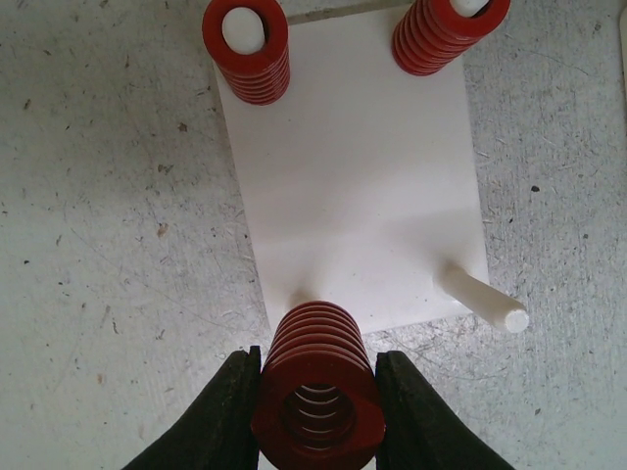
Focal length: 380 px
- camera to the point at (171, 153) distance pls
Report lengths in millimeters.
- I'd estimate 199 mm.
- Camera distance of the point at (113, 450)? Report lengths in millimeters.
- I'd estimate 221 mm.
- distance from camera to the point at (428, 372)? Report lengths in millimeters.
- Somewhere near 226 mm.
